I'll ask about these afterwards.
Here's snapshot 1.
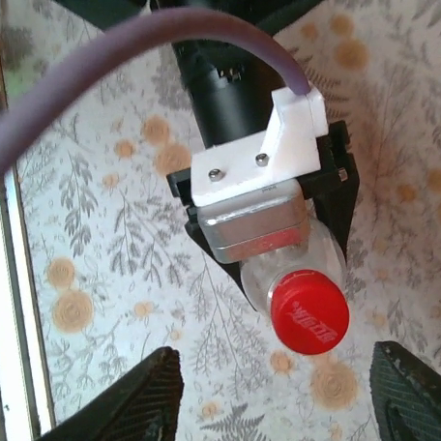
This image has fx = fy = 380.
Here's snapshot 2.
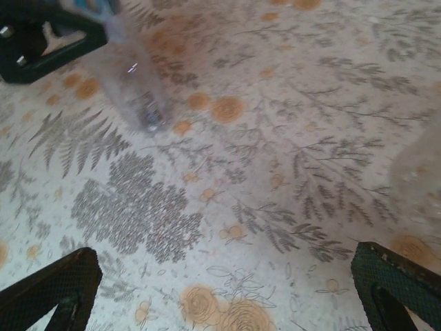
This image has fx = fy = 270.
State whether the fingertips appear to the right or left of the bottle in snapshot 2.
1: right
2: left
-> 1
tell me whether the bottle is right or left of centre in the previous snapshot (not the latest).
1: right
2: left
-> 1
